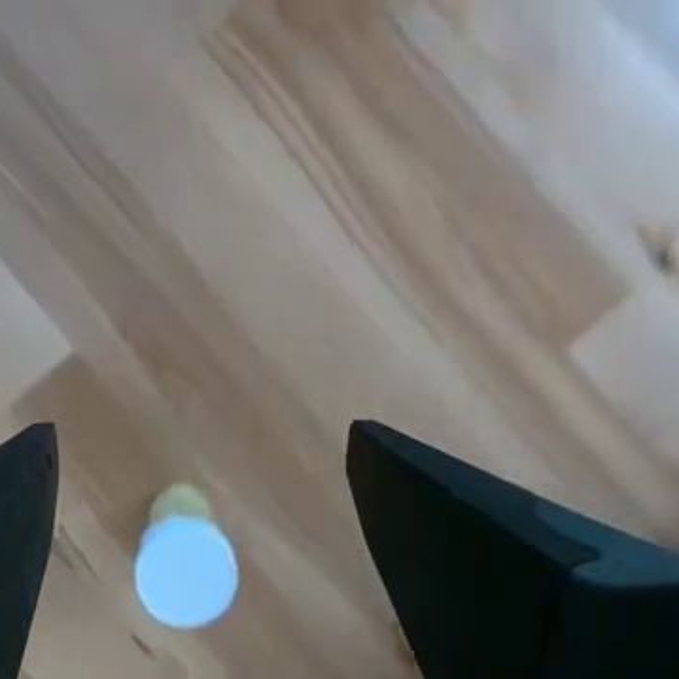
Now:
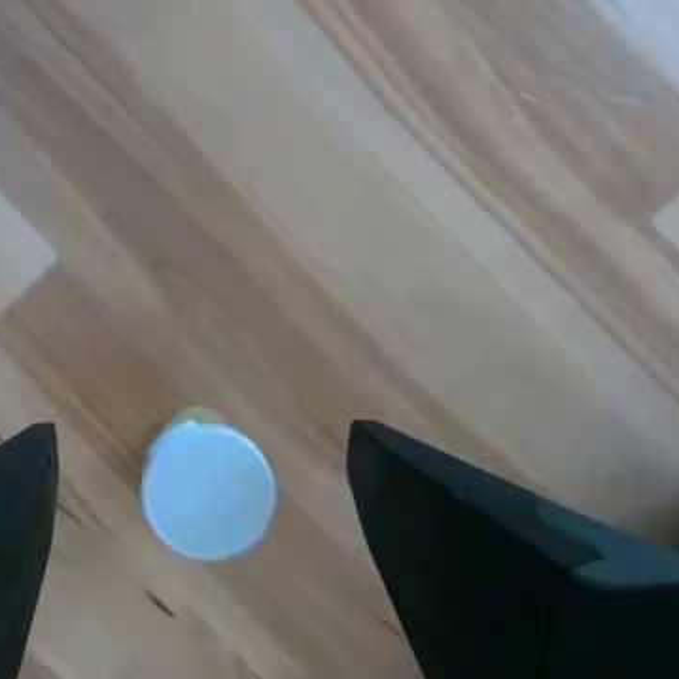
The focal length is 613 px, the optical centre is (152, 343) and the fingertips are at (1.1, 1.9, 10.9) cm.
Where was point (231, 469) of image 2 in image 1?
[204, 559]
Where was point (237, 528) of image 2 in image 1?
[207, 600]
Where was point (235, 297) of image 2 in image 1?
[218, 393]
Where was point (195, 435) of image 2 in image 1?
[178, 529]
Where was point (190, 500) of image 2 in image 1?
[173, 580]
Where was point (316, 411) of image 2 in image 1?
[280, 494]
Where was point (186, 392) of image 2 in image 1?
[173, 470]
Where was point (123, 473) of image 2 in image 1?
[119, 537]
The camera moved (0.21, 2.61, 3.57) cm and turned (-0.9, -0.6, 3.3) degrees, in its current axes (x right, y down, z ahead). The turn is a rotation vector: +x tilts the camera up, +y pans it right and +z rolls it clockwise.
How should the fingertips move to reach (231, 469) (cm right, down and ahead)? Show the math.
In image 1: (204, 559)
Lens distortion: small
Corrected for the turn = (204, 559) rotated by (0.9, 0.6, -3.3) degrees = (222, 545)
Shift in y = 545 - 469 = 76 px
Pixels from centre = 545 - 343 = 202 px
Depth = (focal length * move down - pixels from centre * move ahead) / shift = (613 * 2.61 - 202 * 3.57) / 76 = (1599.93 - 721.14) / 76 = 878.79 / 76 = 11.6 cm
Right of the camera = (x - centre x) * depth / focal length = (231 - 152) * 11.6 / 613 = 1.5 cm
Down from the camera = (y - centre y) * depth / focal length = (469 - 343) * 11.6 / 613 = 2.4 cm
Offset = (right, down, depth) - fingertips = (1.5, 2.4, 11.6) - (1.1, 1.9, 10.9) = (0.4, 0.5, 0.7) cm
Between the fingers? yes
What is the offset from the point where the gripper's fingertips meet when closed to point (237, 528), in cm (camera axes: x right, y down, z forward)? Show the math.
In image 1: (207, 600)
Lens distortion: small
Corrected for the turn = (207, 600) rotated by (0.9, 0.6, -3.3) degrees = (227, 585)
Shift in y = 585 - 528 = 57 px
Pixels from centre = 585 - 343 = 242 px
Depth = (focal length * move down - pixels from centre * move ahead) / shift = (613 * 2.61 - 242 * 3.57) / 57 = (1599.93 - 863.94) / 57 = 735.99 / 57 = 12.9 cm
Right of the camera = (x - centre x) * depth / focal length = (237 - 152) * 12.9 / 613 = 1.8 cm
Down from the camera = (y - centre y) * depth / focal length = (528 - 343) * 12.9 / 613 = 3.9 cm
Offset = (right, down, depth) - fingertips = (1.8, 3.9, 12.9) - (1.1, 1.9, 10.9) = (0.7, 2.0, 2.0) cm
Between the fingers? no
